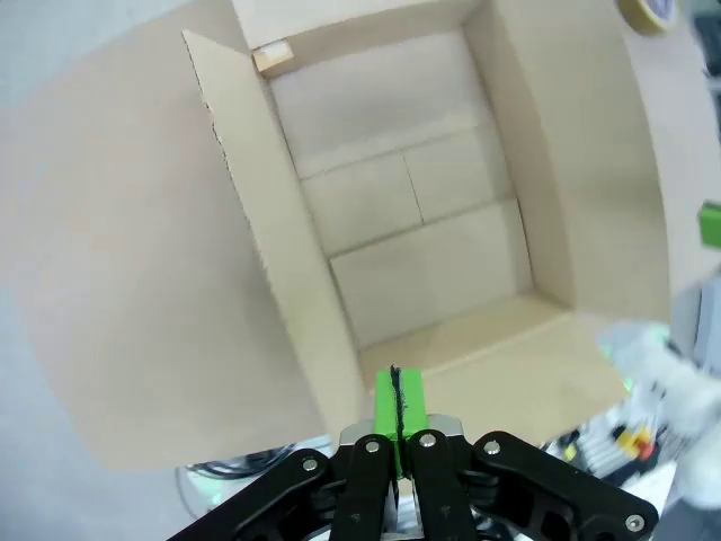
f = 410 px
Input: What's the distance to the spot at pixel (274, 168) from the camera position?
Output: roughly 32.7 centimeters
Input: Work out how far the spot at pixel (223, 239) is from the spot at pixel (65, 321).
Output: roughly 27.6 centimeters
Input: Tell which is farther away: the spot at pixel (310, 248) or the spot at pixel (65, 321).
Output: the spot at pixel (65, 321)
Input: Find the real distance, not the image one, between the spot at pixel (310, 248) and the spot at pixel (274, 168).
Output: roughly 8.7 centimeters
Input: How far away from the viewer does the spot at pixel (174, 109) sit?
Output: roughly 42.2 centimeters
Input: distance from camera to the spot at pixel (35, 488)?
Output: roughly 150.5 centimeters
